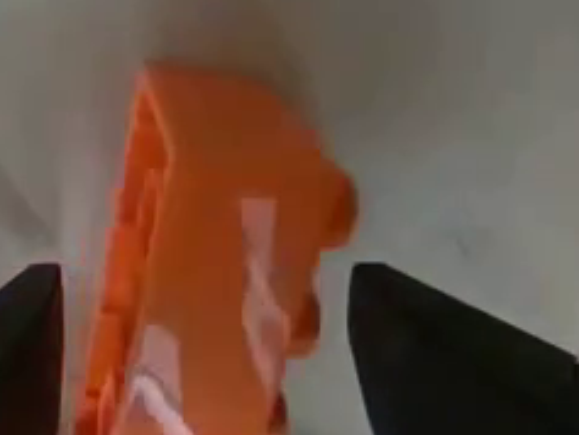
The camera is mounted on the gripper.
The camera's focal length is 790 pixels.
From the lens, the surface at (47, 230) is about 0.123 m away.
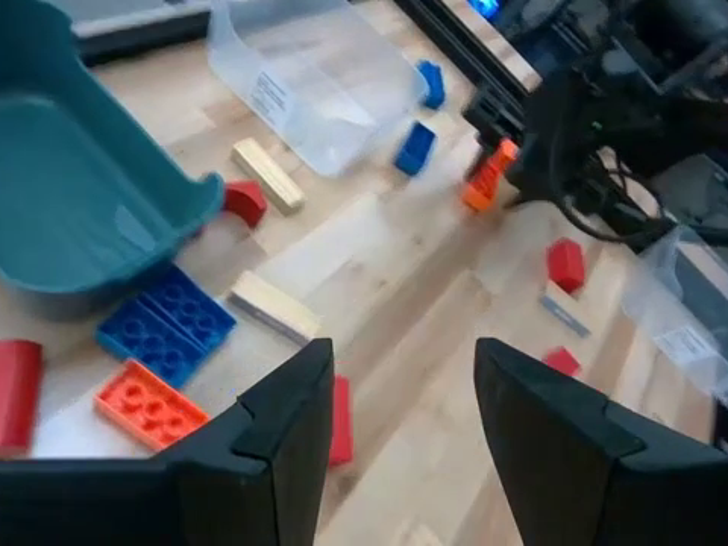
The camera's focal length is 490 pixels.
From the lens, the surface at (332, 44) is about 0.610 m away.
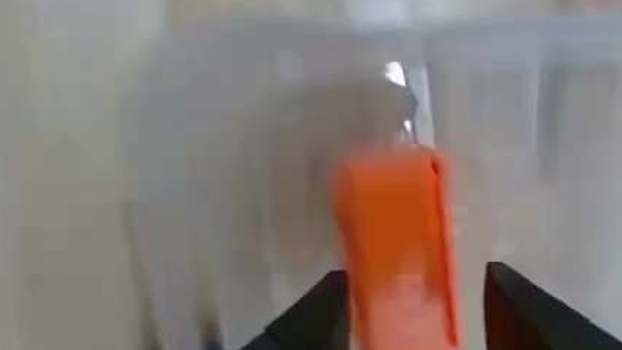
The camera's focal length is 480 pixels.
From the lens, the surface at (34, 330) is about 0.182 m away.
